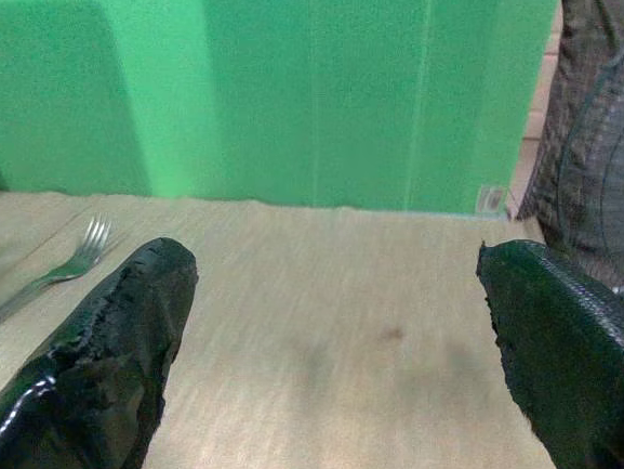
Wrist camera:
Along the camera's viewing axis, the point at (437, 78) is 33.1 centimetres out.
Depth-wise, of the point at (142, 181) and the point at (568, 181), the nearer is the point at (142, 181).
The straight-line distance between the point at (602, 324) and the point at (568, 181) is 50.4 centimetres.
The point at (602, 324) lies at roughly 6.5 centimetres from the camera.
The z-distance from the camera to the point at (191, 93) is 36.6 centimetres.
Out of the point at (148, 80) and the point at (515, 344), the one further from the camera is the point at (148, 80).
